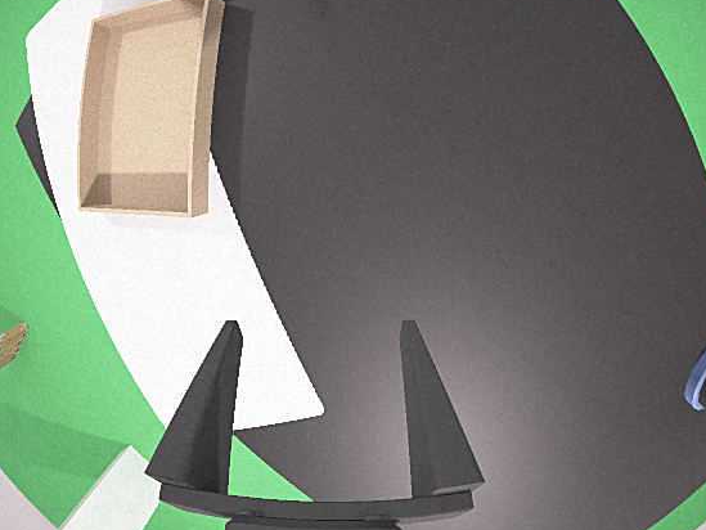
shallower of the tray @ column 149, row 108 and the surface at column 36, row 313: tray @ column 149, row 108
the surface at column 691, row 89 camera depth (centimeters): 74
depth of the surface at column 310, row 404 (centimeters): 31
